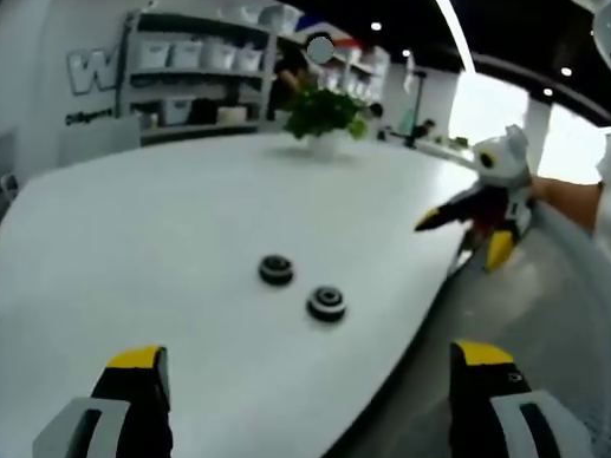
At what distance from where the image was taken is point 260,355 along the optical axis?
20.9 cm

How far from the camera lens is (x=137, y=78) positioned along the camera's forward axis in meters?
1.630

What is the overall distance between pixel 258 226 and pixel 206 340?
0.239 metres

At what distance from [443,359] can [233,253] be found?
30.4 cm

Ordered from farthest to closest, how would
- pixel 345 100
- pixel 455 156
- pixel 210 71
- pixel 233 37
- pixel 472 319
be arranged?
1. pixel 455 156
2. pixel 233 37
3. pixel 210 71
4. pixel 345 100
5. pixel 472 319

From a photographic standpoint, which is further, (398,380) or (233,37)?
(233,37)

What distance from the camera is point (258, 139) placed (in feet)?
3.886

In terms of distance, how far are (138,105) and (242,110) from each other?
114.9 cm

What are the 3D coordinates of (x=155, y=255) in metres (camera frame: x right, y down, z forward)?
(-0.212, 0.037, 0.310)

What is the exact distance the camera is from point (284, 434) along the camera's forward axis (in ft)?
0.472

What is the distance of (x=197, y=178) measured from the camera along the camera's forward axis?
60.2 cm

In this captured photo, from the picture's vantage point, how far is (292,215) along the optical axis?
0.477 meters

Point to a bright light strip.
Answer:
[444,0]

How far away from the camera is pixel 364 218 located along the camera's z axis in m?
0.506

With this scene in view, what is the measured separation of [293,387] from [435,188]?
871 mm

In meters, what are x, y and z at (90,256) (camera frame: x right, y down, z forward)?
(-0.323, 0.041, 0.275)

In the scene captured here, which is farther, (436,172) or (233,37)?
(233,37)

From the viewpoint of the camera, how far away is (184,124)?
6.644ft
